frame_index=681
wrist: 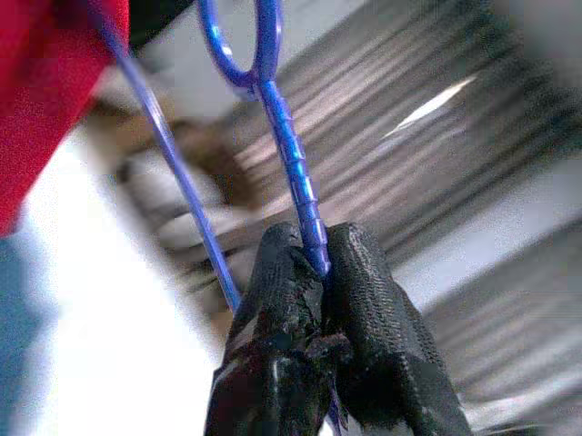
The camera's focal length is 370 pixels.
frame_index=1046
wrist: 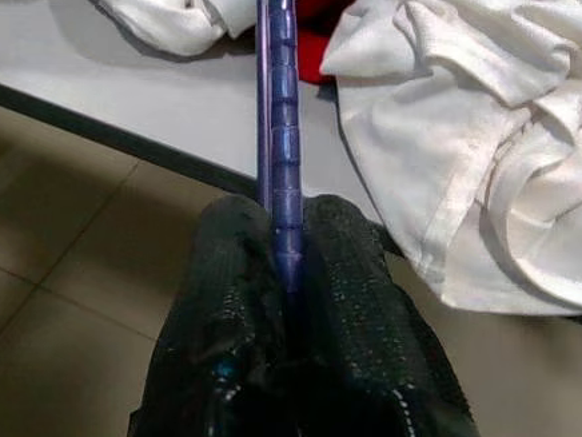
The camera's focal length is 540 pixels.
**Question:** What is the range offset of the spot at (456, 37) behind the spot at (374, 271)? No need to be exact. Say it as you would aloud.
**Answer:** Eighteen centimetres.

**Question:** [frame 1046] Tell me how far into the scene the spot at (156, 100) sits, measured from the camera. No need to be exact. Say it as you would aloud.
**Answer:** Twenty-eight centimetres.

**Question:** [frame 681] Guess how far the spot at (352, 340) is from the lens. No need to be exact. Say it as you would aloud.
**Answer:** Six centimetres.

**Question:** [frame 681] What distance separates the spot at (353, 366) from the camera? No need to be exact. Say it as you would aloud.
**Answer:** Six centimetres.

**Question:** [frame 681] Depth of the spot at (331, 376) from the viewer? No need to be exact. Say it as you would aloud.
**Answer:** Six centimetres.

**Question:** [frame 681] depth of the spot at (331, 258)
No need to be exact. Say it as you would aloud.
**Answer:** Eight centimetres.

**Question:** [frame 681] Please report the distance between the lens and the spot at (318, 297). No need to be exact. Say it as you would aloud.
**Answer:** Seven centimetres.

